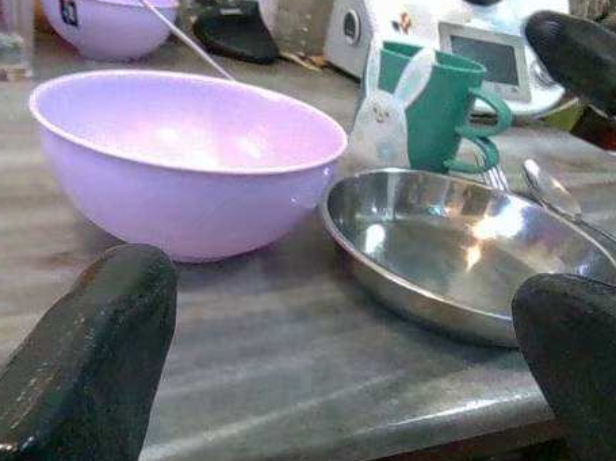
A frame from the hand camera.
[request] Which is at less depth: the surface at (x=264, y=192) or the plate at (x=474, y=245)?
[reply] the surface at (x=264, y=192)
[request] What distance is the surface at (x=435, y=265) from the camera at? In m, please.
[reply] 0.302 m
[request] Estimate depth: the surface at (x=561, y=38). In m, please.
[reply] 0.256 m
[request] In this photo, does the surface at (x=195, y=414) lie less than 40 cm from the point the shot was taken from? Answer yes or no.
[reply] yes
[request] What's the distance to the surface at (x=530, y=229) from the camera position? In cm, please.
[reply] 32.8 cm
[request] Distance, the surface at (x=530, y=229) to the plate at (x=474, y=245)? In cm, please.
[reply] 3.6 cm
